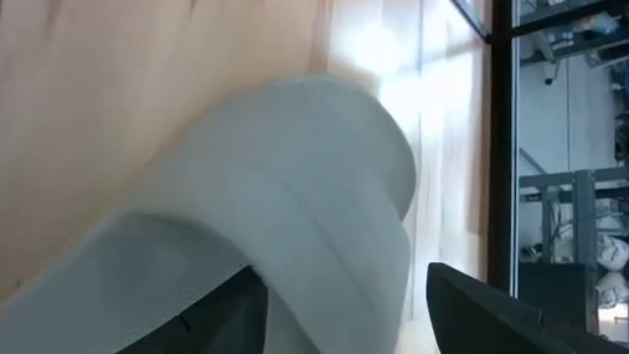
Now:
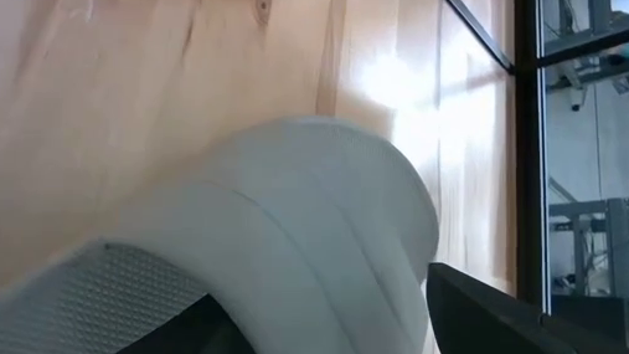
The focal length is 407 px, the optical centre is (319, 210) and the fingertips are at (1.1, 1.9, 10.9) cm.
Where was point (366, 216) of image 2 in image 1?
[358, 172]
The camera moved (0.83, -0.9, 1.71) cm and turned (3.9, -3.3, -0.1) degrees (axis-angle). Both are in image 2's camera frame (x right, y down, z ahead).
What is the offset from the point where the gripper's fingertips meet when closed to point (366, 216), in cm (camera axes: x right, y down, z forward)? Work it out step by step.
In image 1: (358, 172)
Lens distortion: small
Without the rotation = (358, 172) rotated by (-3.9, 3.3, 0.1) degrees = (382, 200)
Disparity in x = 382 − 366 = 16 px
Pixels from centre = 382 − 319 = 63 px
Depth = (focal length × move right − pixels from centre × move ahead) / disparity = (407 × 0.83 − 63 × 1.71) / 16 = (337.81 − 107.73) / 16 = 230.08 / 16 = 14.4 cm
Right of the camera = (x − centre x) × depth / focal length = (366 − 319) × 14.4 / 407 = 1.7 cm
Down from the camera = (y − centre y) × depth / focal length = (216 − 210) × 14.4 / 407 = 0.2 cm
Offset = (right, down, depth) − fingertips = (1.7, 0.2, 14.4) − (1.1, 1.9, 10.9) = (0.6, -1.7, 3.5) cm
Would closing now pinch that exact spot? no
